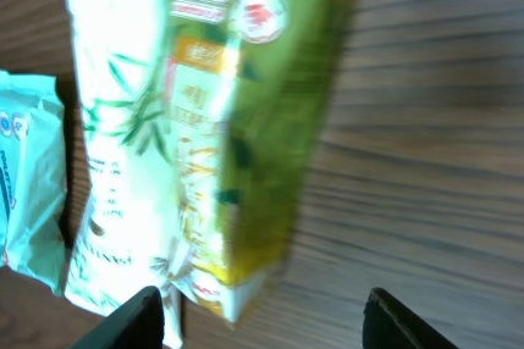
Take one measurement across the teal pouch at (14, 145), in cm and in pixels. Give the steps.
Real size ≈ 11.6 cm
Edges: (4, 71), (34, 277)
Apparent size = √((34 - 4)² + (277 - 71)²) = 208 px
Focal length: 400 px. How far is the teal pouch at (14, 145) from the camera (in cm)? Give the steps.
Depth = focal length · real size / apparent size = 400 · 11.6 / 208 = 22.3 cm
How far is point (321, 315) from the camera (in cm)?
18.3
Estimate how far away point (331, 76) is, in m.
0.153
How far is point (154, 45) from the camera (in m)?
0.147
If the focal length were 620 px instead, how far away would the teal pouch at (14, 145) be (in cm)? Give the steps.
Depth = focal length · real size / apparent size = 620 · 11.6 / 208 = 34.6 cm
